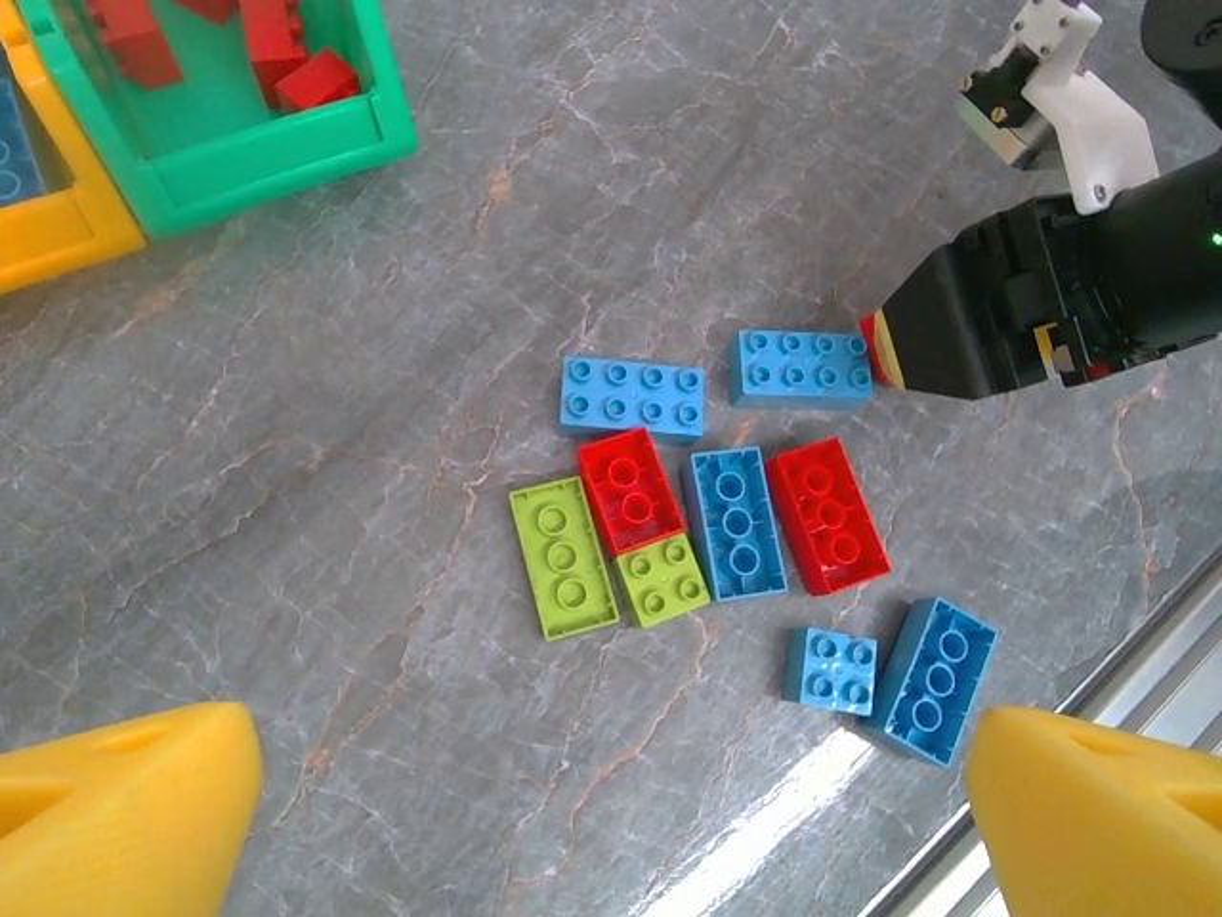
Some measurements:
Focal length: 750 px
If the image is turned a quarter turn counterclockwise, does the blue brick @ <944, 648> end up higher or lower than the green brick @ <566, 568>?

Higher

If a robot mixed up left and right and fetched what it thought was the right one of the green brick @ <566, 568> and the blue brick @ <944, 648> in this image, which would it bring, the green brick @ <566, 568> or the blue brick @ <944, 648>?

The green brick

